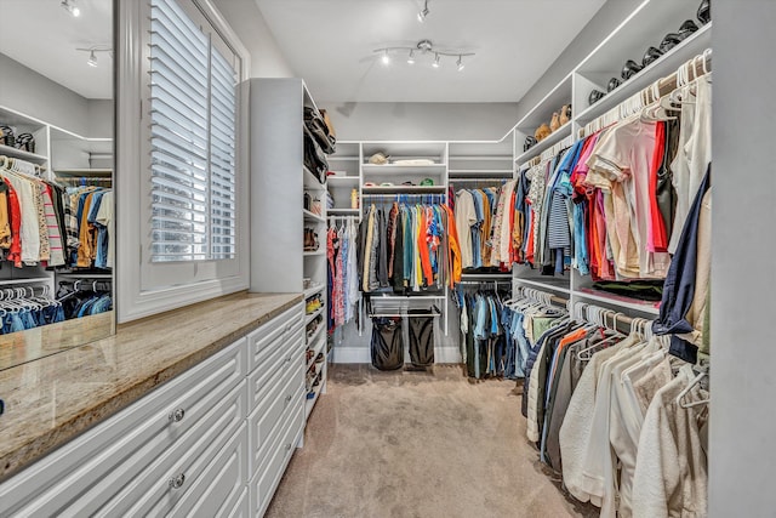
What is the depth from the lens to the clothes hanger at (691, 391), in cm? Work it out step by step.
Edges: (699, 372), (699, 406)
Physical size across the view ≈ 11.0 cm
Apparent size = 406 - 372 = 34 px
Focal length ≈ 320 px
Distance = focal length * physical size / apparent size = 320 * 11.0 / 34 = 103.5 cm
